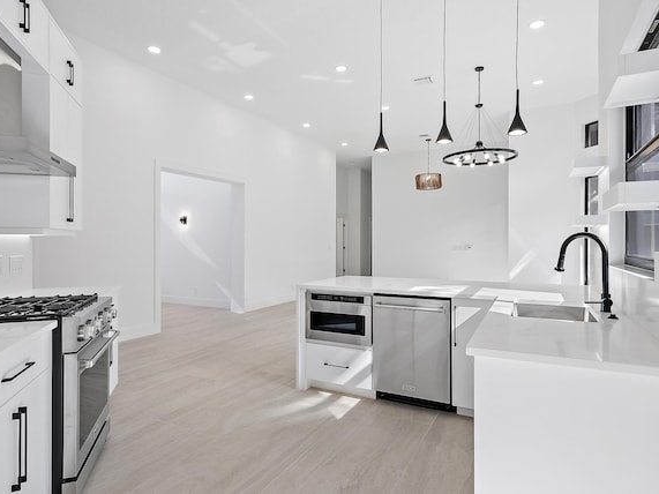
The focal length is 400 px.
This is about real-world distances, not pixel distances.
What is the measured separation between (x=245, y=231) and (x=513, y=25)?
457cm

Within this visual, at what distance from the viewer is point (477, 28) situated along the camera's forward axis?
4042mm

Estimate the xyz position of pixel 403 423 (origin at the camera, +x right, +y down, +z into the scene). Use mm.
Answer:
(475, 1127, 2533)

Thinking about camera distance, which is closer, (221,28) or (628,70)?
(628,70)

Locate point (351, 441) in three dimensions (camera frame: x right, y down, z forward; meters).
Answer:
(0.13, 1.14, 2.31)

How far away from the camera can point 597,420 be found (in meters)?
1.16

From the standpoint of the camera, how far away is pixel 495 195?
8659mm

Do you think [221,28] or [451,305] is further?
[221,28]

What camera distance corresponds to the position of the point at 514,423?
4.12ft

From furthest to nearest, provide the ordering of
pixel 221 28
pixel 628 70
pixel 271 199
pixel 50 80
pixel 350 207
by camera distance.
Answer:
1. pixel 350 207
2. pixel 271 199
3. pixel 221 28
4. pixel 50 80
5. pixel 628 70

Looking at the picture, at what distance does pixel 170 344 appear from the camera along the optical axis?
4.54 m

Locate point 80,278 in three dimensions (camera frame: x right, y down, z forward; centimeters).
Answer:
(-265, 34, 427)

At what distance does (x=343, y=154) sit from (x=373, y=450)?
828cm

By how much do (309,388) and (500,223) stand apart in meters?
6.92

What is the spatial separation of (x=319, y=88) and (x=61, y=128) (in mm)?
3900

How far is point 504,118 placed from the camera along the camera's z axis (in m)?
6.97

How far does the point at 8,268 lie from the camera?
2.72 m

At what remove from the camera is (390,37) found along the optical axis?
4240 millimetres

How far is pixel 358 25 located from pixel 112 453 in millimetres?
4111

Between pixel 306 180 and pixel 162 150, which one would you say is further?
pixel 306 180

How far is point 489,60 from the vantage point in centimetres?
478

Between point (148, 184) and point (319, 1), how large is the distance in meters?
2.97

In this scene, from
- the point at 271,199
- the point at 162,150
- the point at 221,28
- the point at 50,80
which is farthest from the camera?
the point at 271,199
